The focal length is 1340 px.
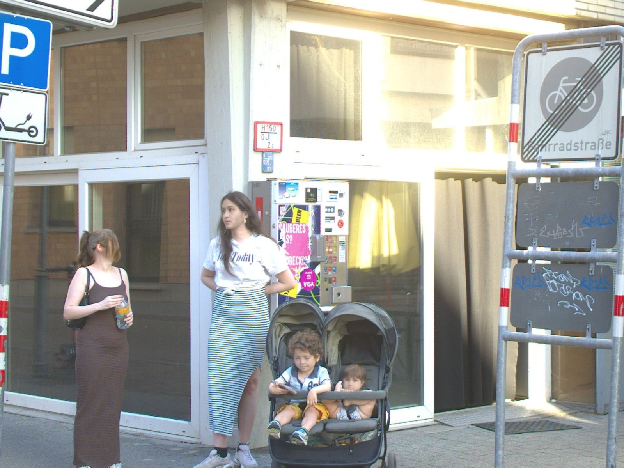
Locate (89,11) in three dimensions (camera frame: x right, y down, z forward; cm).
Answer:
(-133, -132, 799)

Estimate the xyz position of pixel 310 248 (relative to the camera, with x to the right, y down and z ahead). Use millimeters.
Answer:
(-10, 92, 8823)

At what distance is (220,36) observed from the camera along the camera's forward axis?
899 cm

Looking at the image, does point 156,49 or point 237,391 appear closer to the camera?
point 237,391

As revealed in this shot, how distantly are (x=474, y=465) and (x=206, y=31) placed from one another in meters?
3.54

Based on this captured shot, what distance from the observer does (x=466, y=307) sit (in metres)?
10.7

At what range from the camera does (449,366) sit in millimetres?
10559

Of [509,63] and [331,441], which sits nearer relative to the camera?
[331,441]

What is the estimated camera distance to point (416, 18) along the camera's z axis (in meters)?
9.69

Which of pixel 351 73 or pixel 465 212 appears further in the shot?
pixel 351 73

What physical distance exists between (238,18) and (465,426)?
3662mm

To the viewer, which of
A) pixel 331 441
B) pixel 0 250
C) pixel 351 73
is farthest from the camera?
pixel 351 73

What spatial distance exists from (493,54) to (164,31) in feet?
9.03

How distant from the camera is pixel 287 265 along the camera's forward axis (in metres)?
8.39

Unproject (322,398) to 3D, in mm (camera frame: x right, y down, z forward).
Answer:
(60, 918, 7496)

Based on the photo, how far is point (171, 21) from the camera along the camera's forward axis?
379 inches

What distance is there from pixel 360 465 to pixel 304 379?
1.87 feet

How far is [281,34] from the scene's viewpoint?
899cm

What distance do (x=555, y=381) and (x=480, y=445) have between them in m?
1.68

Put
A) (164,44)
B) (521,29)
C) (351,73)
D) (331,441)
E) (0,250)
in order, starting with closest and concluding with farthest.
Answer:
(331,441) < (164,44) < (521,29) < (0,250) < (351,73)

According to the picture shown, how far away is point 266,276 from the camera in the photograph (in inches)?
330

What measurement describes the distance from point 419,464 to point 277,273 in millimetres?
1669

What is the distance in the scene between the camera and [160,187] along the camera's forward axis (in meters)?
9.70
